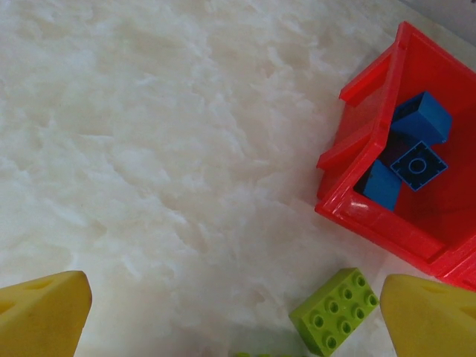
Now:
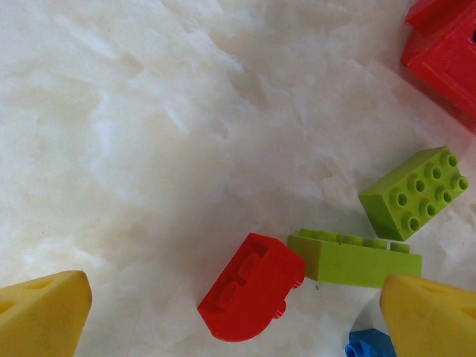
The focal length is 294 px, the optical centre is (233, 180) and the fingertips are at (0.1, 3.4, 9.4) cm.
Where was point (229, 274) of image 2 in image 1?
out of view
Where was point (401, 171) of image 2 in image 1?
[322, 292]
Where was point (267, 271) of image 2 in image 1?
out of view
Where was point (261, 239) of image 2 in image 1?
out of view
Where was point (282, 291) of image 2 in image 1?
out of view
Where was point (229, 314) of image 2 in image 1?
out of view
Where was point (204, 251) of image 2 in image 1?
out of view
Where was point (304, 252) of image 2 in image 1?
out of view
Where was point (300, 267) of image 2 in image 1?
out of view
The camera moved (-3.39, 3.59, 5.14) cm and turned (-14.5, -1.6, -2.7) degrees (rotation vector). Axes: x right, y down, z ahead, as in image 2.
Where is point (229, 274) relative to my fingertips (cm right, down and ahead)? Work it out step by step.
Match in image 1: out of view, so can't triangulate
Estimated depth ≈ 14.6 cm
Right of the camera = (x - centre x) * depth / focal length = (229 - 233) * 14.6 / 294 = -0.2 cm
Down from the camera = (y - centre y) * depth / focal length = (274 - 180) * 14.6 / 294 = 4.7 cm
From the fingertips = (right, down, depth) - fingertips = (-0.2, 4.7, 14.6) - (0.1, 3.4, 9.4) = (-0.3, 1.3, 5.2) cm
Would closing now pinch that exact spot? no
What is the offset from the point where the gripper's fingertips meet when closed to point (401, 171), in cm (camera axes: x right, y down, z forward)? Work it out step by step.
Match in image 1: (322, 292)
Lens distortion: small
With the camera's turn undone = (322, 292) rotated by (14.5, 1.6, 2.7) degrees = (322, 217)
Disparity in x = 322 - 401 = -79 px
Pixels from centre = 322 - 233 = 89 px
Depth = (focal length * move right - pixels from centre * move ahead) / disparity = (294 * (-3.39) - 89 * 5.14) / (-79) = (-996.66 - 457.46) / (-79) = -1454.12 / (-79) = 18.4 cm
Right of the camera ≈ 10.7 cm
Down from the camera ≈ -0.6 cm
From the fingertips = (right, down, depth) - fingertips = (10.7, -0.6, 18.4) - (0.1, 3.4, 9.4) = (10.6, -4.0, 9.0) cm
Would closing now pinch that exact spot? no
